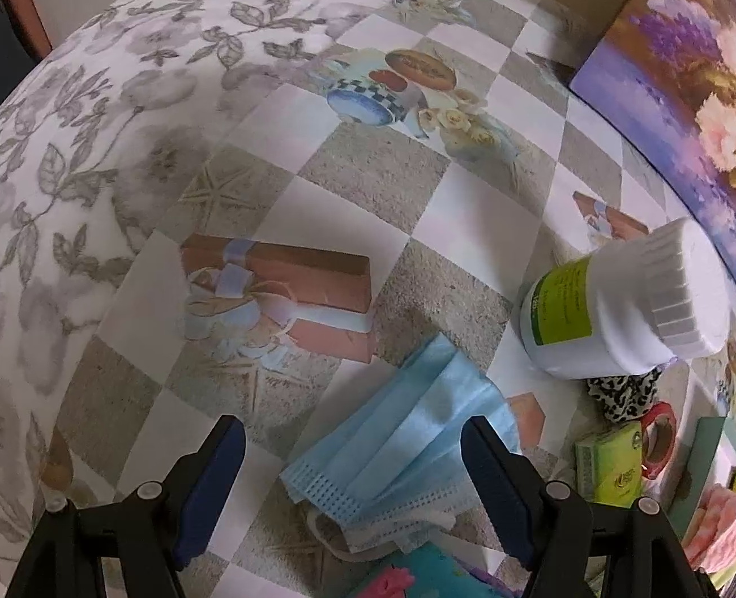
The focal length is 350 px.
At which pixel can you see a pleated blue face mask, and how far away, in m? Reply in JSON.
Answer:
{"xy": [398, 439], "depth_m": 0.123}

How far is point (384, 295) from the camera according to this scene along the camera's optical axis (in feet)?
0.534

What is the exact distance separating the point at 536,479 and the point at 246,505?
0.399 ft

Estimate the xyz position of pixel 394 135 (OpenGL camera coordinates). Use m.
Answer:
(0.016, 0.097, -0.188)

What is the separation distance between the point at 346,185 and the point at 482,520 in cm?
18.6

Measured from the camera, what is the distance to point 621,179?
0.735ft

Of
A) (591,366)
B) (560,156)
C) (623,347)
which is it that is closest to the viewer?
(623,347)

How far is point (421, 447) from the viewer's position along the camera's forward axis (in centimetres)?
12.4

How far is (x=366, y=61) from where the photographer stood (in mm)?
203

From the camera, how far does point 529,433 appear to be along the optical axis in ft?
0.522

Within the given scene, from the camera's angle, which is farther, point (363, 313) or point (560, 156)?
point (560, 156)

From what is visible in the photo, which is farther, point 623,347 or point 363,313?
point 363,313

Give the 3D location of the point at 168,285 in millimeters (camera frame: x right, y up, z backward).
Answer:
(-95, 8, -146)

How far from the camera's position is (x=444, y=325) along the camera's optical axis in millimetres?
164

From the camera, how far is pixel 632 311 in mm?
98

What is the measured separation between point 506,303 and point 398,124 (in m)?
0.121

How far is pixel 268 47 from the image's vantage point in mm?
195

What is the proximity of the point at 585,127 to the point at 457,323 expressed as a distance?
23.0cm
